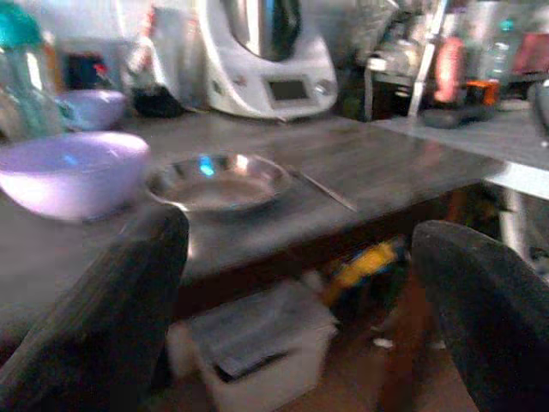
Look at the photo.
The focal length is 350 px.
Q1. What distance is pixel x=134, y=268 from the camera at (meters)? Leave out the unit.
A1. 0.067

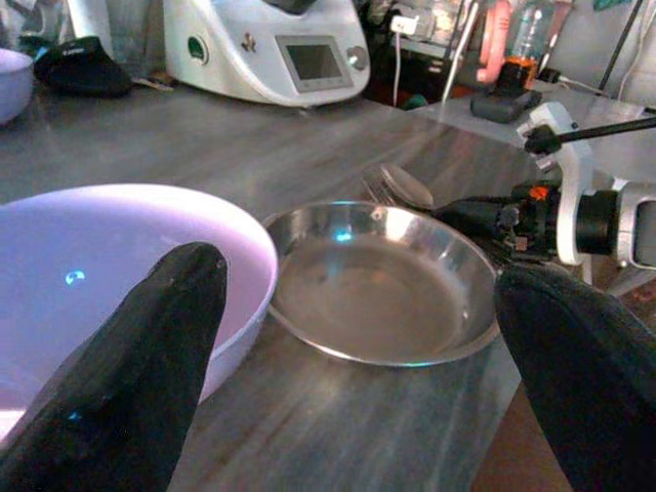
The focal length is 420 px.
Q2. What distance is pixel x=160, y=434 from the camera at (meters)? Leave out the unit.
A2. 0.068

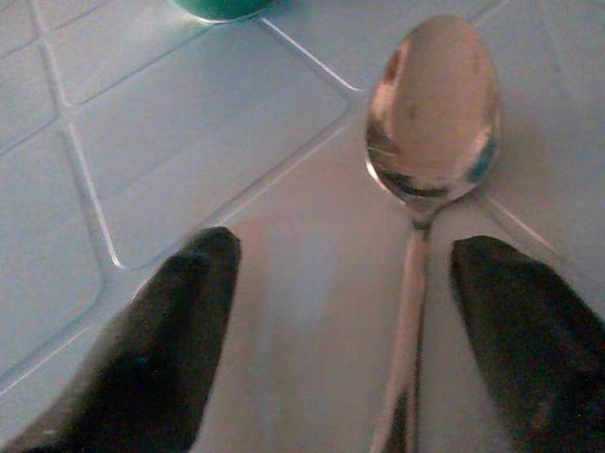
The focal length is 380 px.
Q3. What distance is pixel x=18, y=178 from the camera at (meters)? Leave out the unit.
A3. 0.139

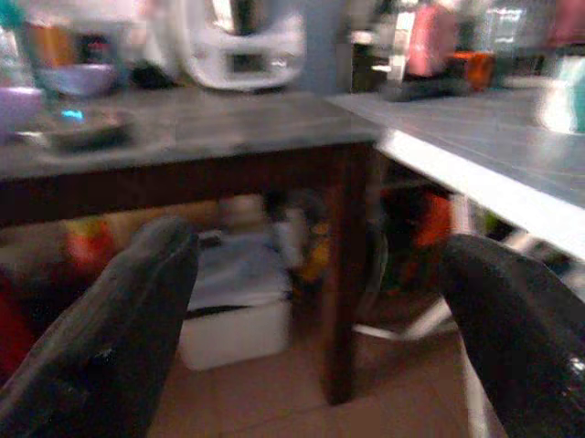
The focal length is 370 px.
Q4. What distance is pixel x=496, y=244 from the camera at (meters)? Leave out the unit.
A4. 0.088

